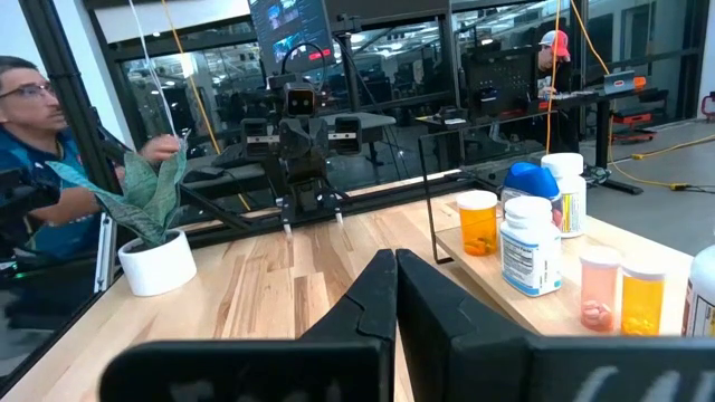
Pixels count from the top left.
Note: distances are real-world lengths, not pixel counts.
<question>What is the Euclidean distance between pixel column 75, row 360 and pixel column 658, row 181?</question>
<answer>Approximately 3.65 m</answer>
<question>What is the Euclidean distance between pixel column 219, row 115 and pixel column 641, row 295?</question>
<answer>Approximately 3.76 m</answer>
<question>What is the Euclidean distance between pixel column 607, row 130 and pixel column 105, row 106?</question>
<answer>Approximately 4.24 m</answer>
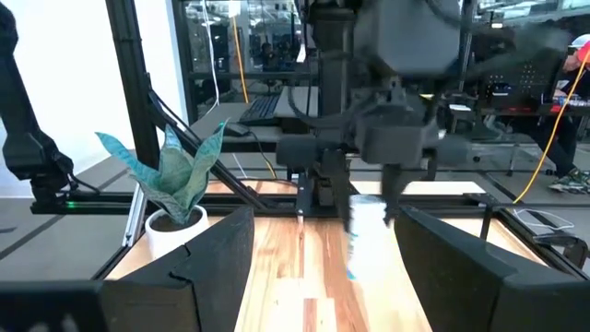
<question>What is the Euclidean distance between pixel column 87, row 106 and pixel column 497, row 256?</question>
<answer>Approximately 3.12 m</answer>
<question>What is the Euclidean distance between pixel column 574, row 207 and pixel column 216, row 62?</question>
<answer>Approximately 3.65 m</answer>
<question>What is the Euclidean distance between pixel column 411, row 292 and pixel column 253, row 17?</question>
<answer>Approximately 3.51 m</answer>
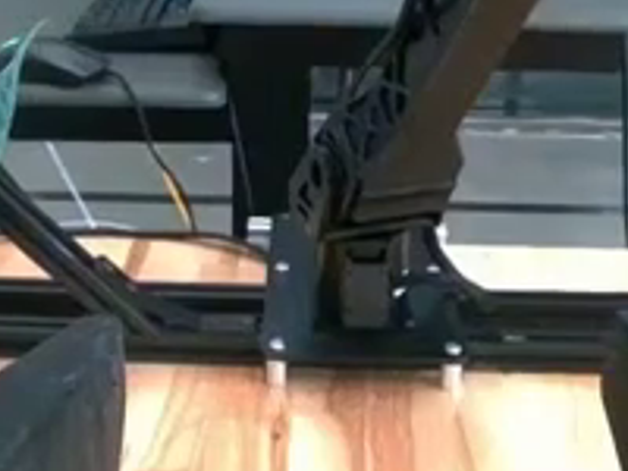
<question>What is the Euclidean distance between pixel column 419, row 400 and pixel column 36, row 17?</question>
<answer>Approximately 0.79 m</answer>
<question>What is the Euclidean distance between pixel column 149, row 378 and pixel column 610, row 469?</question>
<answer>Approximately 0.27 m</answer>
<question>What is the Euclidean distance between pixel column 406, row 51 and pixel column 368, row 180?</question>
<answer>Approximately 0.08 m</answer>
